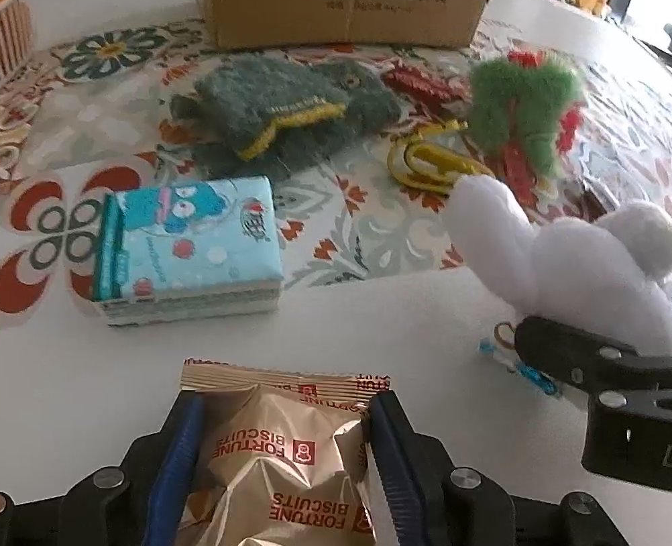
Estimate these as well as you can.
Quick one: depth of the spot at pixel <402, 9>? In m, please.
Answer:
0.279
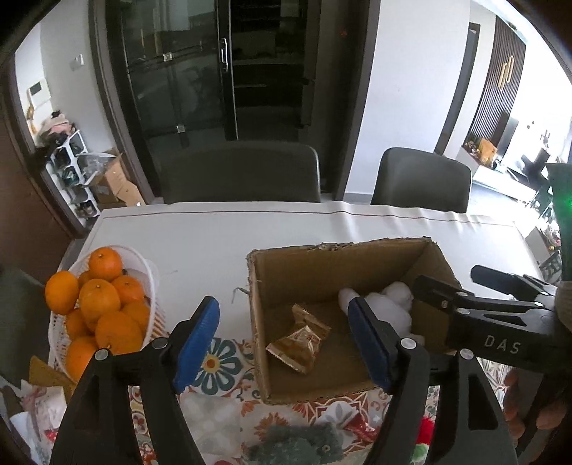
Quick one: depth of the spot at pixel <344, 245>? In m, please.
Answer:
0.229
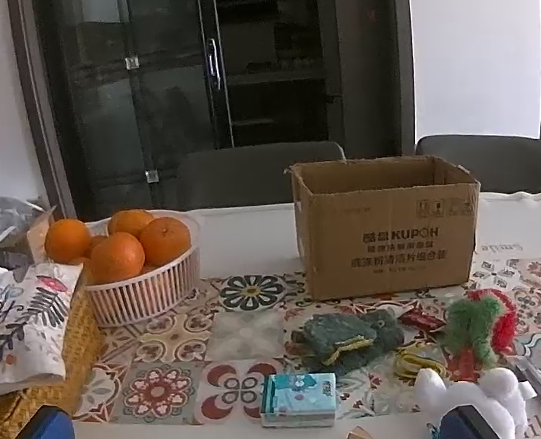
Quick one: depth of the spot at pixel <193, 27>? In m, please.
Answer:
1.657
